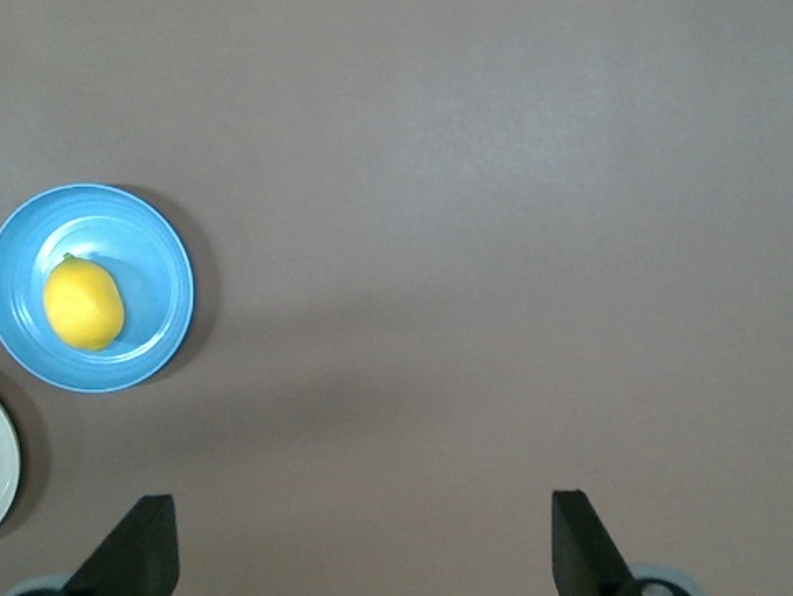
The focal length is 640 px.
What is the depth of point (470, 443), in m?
0.634
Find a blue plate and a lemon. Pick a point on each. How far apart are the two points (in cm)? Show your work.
Blue plate: at (98, 223), depth ~ 60.8 cm
Lemon: at (83, 302), depth ~ 56.2 cm
Offset in the image plane ~ 7.4 cm
Depth offset = 60.8 - 56.2 = 4.6 cm
Distance = sqrt(offset in the image plane**2 + depth offset**2) = sqrt(7.4**2 + 4.6**2) = 8.7 cm
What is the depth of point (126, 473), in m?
0.638
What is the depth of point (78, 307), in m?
0.561
